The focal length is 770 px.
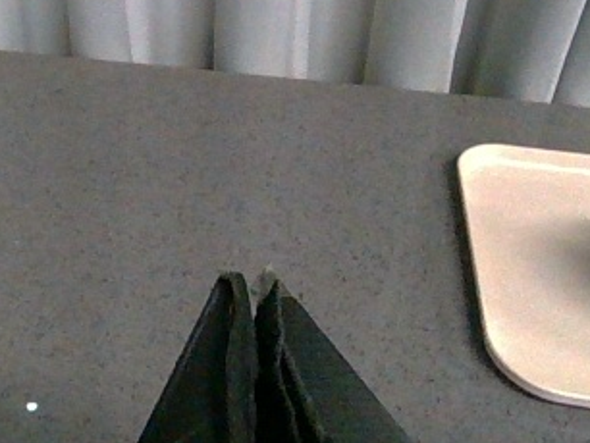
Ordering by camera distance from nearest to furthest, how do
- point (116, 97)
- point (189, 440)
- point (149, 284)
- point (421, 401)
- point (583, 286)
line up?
point (189, 440) → point (421, 401) → point (149, 284) → point (583, 286) → point (116, 97)

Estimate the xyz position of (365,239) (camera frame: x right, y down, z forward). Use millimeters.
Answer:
(43, 11, 507)

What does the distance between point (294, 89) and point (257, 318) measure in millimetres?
594

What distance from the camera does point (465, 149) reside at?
61.2cm

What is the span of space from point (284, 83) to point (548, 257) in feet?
0.899

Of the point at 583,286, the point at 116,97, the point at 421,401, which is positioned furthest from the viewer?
the point at 116,97

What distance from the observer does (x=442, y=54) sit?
2.140 feet

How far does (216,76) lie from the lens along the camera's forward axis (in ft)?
2.230

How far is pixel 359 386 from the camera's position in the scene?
0.082m

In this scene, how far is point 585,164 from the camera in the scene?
23.41 inches

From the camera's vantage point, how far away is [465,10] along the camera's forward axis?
654 millimetres

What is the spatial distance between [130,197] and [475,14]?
340mm

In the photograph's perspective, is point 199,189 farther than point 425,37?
No

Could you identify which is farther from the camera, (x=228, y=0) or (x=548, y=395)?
(x=228, y=0)

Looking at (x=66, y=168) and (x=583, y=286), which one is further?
(x=66, y=168)

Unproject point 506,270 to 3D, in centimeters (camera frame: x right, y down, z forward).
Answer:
(12.5, 2.8, 49.3)

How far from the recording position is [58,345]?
40.3 cm

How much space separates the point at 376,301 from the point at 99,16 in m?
0.357

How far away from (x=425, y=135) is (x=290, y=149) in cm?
11.2

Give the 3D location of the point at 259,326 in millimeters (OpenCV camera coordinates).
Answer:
(-4, 12, 89)

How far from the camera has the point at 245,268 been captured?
1.542 ft

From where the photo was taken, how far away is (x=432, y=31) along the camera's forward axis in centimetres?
63.3

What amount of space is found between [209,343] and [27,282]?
0.384m
